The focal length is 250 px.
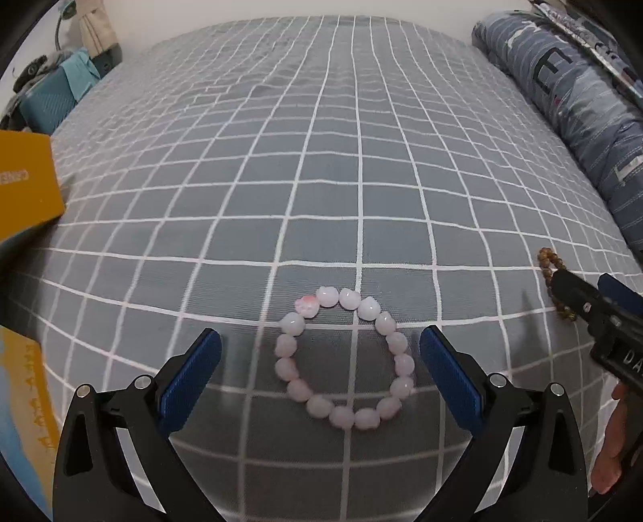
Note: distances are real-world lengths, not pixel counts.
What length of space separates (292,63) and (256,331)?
0.47m

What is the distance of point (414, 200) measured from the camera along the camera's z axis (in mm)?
175

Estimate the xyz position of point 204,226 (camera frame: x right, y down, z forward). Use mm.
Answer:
(-81, -26, 159)

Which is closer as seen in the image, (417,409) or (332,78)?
(417,409)

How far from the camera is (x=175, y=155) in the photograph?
207 mm

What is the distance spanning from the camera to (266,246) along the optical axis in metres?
0.15

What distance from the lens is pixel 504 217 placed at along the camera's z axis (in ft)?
0.56

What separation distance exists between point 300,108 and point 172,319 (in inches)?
10.22

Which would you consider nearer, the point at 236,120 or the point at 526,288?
the point at 526,288

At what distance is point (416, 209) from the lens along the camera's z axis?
170mm

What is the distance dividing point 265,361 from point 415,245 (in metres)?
0.12

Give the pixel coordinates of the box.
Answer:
(24,192)

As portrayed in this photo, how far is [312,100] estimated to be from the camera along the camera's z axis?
0.864 ft

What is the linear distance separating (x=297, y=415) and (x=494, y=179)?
271 millimetres

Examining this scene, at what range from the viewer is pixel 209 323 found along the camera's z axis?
124mm

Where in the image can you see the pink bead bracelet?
(345, 363)

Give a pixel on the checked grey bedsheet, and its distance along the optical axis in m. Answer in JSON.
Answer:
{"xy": [321, 160], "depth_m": 0.197}

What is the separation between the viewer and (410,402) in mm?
104

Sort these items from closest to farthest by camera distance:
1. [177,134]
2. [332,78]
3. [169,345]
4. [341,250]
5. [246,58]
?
[169,345] < [341,250] < [177,134] < [332,78] < [246,58]

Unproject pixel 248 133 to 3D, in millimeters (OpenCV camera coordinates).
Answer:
(-73, -135, 222)
